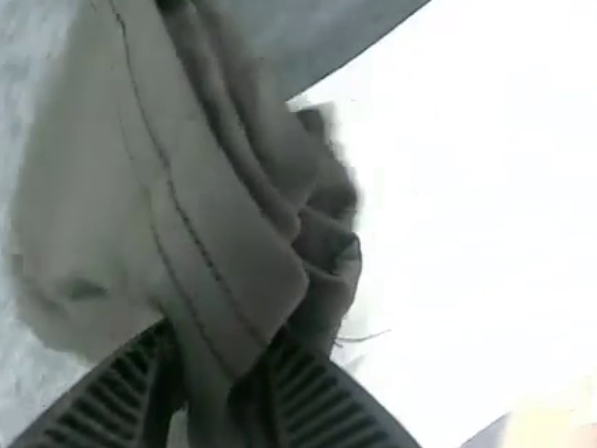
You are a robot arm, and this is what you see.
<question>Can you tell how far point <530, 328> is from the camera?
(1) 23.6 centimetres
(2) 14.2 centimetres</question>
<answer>1</answer>
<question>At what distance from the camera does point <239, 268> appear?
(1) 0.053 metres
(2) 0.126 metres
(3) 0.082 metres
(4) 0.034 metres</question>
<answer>2</answer>
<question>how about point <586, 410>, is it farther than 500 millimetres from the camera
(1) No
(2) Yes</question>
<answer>1</answer>
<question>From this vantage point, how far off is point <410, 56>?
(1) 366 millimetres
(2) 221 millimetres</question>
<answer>2</answer>
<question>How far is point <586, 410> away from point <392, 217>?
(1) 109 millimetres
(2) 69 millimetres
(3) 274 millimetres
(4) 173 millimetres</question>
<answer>1</answer>
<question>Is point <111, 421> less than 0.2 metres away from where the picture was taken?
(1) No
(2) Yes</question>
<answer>2</answer>
